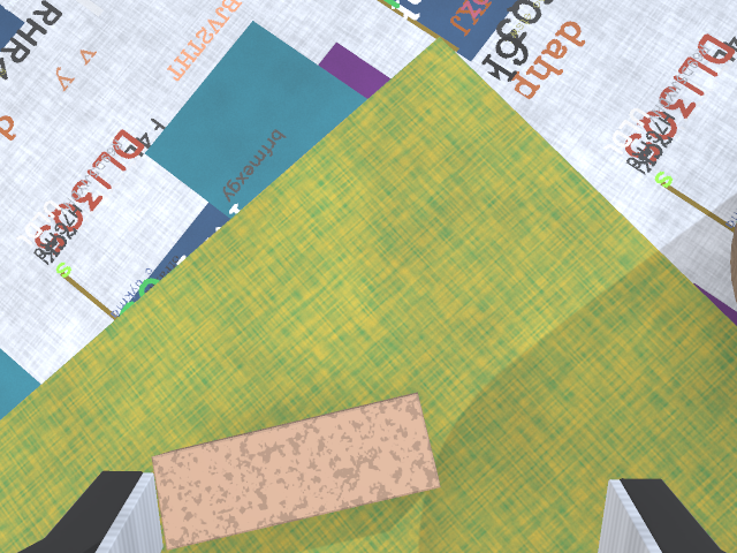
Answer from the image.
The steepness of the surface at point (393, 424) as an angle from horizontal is 0 degrees.
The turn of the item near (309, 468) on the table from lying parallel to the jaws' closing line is 14 degrees.
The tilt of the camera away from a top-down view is 10 degrees.
